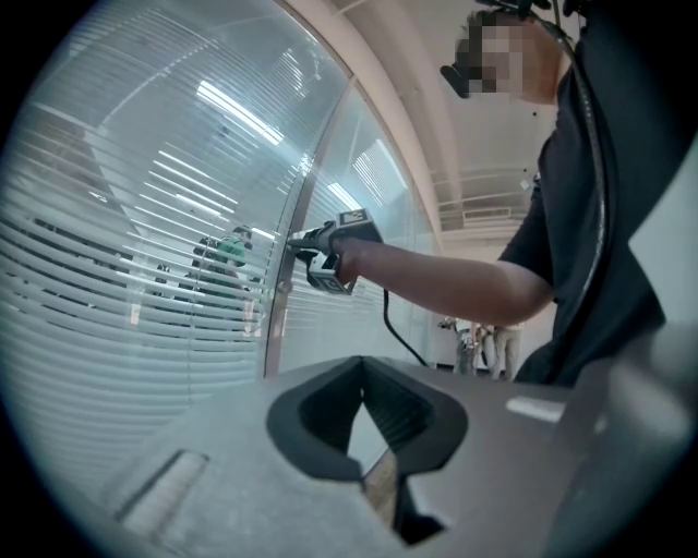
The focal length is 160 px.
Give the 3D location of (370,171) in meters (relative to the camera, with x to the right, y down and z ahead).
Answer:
(0.091, -0.564, 0.797)

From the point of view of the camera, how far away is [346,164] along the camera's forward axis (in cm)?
62.2

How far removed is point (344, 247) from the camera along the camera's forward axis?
0.280 m

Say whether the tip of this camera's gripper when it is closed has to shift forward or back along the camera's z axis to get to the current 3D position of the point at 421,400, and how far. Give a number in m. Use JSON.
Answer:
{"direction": "back", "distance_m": 0.054}

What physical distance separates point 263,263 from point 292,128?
1.460ft

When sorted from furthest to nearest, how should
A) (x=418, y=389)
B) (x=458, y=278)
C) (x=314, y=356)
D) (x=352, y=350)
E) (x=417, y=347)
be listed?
(x=417, y=347) → (x=352, y=350) → (x=314, y=356) → (x=458, y=278) → (x=418, y=389)

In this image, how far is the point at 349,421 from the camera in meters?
0.081

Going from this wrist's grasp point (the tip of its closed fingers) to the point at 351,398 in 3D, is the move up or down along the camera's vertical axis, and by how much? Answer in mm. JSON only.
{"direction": "down", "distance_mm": 21}

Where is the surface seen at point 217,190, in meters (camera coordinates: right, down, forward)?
(-0.279, -0.178, 0.259)

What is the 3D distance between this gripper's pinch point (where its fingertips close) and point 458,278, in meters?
0.186

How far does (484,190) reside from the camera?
262.5 centimetres

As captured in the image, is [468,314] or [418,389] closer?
[418,389]

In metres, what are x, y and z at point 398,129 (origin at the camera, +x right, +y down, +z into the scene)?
(0.459, -1.499, 1.313)

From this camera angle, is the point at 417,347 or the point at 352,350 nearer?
the point at 352,350

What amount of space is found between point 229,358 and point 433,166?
140.33 inches

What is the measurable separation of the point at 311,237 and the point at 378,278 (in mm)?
163

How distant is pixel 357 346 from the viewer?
0.629 meters

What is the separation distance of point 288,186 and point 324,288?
0.305 m

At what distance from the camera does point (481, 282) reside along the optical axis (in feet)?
0.673

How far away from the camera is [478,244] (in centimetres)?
304.3

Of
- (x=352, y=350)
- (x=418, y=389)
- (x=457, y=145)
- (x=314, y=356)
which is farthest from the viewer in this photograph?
(x=457, y=145)

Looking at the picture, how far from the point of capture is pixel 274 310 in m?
0.351

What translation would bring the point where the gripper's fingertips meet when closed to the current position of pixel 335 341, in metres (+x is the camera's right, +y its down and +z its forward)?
(-0.068, 0.164, 0.414)

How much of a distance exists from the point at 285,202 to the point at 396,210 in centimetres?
86.6

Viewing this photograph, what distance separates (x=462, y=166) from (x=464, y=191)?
66.1cm

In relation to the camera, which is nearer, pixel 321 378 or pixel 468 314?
pixel 321 378

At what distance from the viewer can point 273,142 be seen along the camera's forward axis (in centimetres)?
35.4
